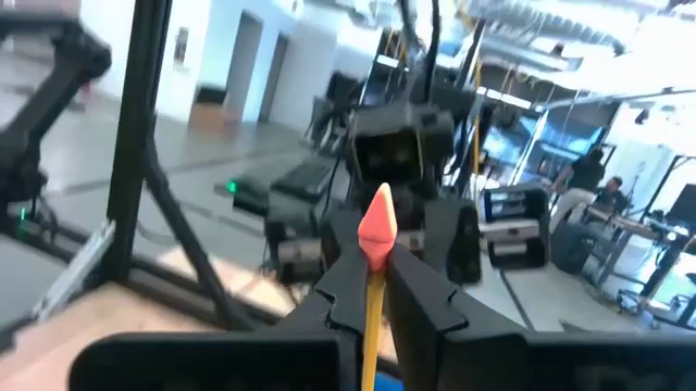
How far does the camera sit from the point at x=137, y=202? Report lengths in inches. That's 21.5 inches.
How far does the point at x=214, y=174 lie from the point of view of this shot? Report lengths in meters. Roughly 3.896 meters.
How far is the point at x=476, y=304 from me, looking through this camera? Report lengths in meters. Approximately 0.069 meters.
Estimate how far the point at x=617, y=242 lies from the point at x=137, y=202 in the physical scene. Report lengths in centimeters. Approximately 486.9 centimeters.
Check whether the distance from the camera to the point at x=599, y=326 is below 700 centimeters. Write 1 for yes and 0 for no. 1
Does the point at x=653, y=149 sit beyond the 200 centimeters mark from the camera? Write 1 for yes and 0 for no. 1
